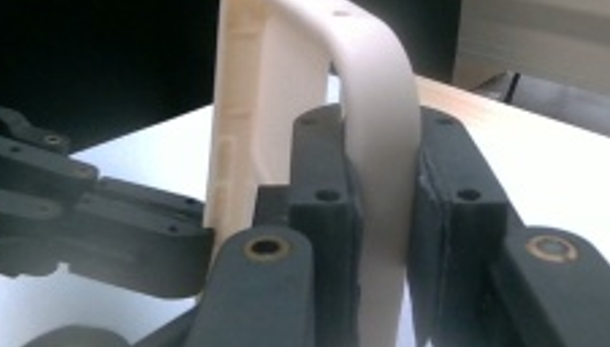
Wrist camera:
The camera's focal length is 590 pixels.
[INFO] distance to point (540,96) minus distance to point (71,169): 180.4 centimeters.
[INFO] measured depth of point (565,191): 39.6 centimeters.
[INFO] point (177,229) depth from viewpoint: 17.6 centimeters.
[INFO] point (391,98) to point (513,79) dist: 213.7 centimeters.
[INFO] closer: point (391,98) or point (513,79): Point (391,98).
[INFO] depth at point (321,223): 7.2 centimeters.
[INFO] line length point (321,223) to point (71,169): 14.8 centimeters.
